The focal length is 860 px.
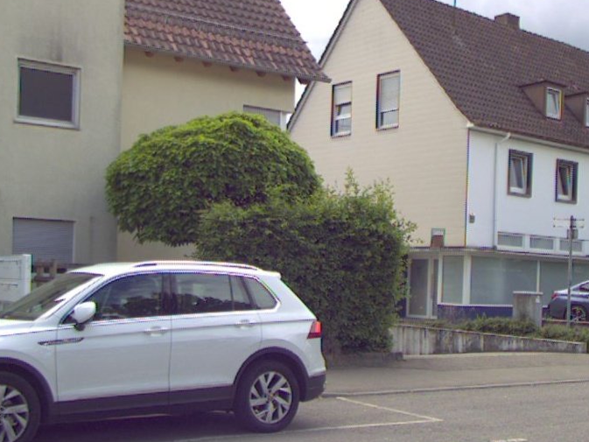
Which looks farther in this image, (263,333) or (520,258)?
(520,258)

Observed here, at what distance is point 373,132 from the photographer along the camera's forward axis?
30.8 meters

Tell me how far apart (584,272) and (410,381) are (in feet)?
67.1

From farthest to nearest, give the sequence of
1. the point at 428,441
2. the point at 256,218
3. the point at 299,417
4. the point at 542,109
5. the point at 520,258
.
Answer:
1. the point at 542,109
2. the point at 520,258
3. the point at 256,218
4. the point at 299,417
5. the point at 428,441

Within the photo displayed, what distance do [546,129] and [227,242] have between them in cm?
1962

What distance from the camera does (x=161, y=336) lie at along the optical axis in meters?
7.88

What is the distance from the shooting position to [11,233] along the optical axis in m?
15.6

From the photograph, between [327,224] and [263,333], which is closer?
[263,333]

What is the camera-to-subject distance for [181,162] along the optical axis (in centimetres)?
1402

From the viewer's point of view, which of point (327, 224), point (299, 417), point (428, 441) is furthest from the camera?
point (327, 224)

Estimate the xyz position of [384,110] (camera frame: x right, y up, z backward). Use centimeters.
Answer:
(325, 381, -3159)

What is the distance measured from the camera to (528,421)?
934 cm

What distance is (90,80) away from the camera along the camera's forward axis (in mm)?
16434

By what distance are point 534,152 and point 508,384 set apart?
18678mm

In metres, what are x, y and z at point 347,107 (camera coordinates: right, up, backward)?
(1.88, 3.96, -31.75)

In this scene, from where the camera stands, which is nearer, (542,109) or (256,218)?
(256,218)

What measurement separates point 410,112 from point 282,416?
2187cm

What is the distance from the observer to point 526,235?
98.0ft

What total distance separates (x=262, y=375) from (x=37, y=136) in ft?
29.7

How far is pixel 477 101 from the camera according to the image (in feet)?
94.2

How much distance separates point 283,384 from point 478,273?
768 inches

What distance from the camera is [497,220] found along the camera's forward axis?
94.0 ft

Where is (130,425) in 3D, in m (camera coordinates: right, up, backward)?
(-1.60, -1.92, -8.29)
